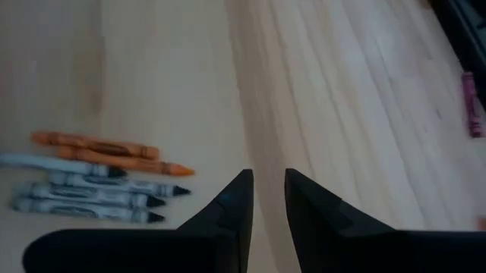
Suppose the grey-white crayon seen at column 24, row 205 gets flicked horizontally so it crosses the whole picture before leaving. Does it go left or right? right
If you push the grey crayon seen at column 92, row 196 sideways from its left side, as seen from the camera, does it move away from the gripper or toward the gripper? toward the gripper
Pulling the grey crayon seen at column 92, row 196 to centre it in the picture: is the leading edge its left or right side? right
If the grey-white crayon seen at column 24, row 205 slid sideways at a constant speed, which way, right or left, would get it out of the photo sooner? left
